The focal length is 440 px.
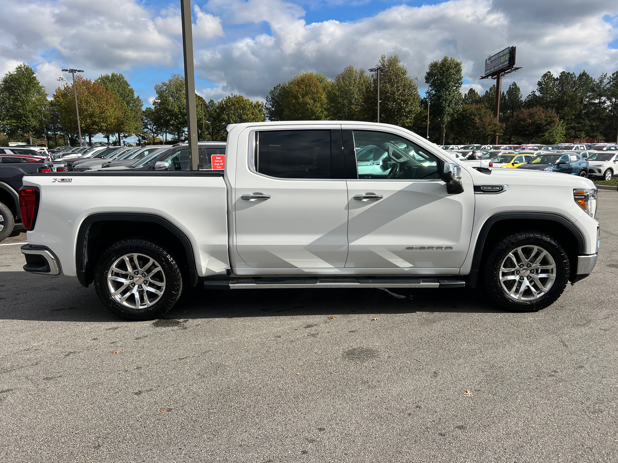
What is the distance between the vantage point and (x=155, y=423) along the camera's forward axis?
276cm

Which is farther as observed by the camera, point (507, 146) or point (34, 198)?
point (507, 146)

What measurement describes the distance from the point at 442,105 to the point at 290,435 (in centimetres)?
7324

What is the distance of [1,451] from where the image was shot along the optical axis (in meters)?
2.50

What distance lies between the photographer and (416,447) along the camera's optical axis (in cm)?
250

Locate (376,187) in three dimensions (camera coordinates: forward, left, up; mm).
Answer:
(4238, -640, 419)

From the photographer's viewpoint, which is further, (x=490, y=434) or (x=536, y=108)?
(x=536, y=108)

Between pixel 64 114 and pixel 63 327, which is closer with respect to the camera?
pixel 63 327

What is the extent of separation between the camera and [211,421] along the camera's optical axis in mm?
2773

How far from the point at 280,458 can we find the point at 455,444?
99 cm

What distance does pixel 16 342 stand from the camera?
13.1 feet

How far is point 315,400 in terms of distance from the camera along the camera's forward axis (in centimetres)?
300

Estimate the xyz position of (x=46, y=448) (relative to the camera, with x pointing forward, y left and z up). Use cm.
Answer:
(253, 149, -124)

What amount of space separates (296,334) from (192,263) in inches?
47.8

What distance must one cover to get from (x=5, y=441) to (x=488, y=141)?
241 feet

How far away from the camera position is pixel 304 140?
4.39 meters

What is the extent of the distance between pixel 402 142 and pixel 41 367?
3.74 m

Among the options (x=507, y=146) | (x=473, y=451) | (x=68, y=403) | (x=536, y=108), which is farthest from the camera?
(x=536, y=108)

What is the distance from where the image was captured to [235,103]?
67.6 m

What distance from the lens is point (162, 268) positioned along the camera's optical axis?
4.37 m

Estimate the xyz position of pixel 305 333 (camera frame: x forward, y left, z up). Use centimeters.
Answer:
(415, 3, -95)

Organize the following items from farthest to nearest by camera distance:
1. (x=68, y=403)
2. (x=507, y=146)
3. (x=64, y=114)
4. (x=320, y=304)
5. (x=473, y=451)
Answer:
(x=64, y=114)
(x=507, y=146)
(x=320, y=304)
(x=68, y=403)
(x=473, y=451)

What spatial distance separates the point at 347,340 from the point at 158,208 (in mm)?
2146
